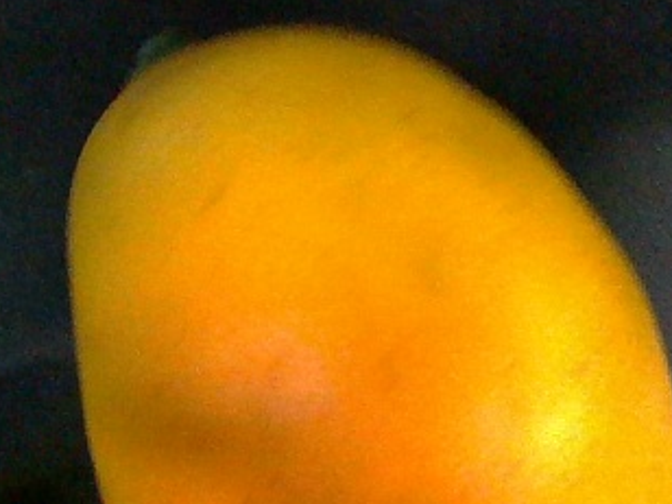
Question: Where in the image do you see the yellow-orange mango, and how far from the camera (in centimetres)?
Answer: (382, 435), 7.4 cm

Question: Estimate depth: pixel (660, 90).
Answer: Maybe 12.6 cm.

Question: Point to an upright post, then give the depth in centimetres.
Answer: I can't answer that: there isn't an upright post in the photo.

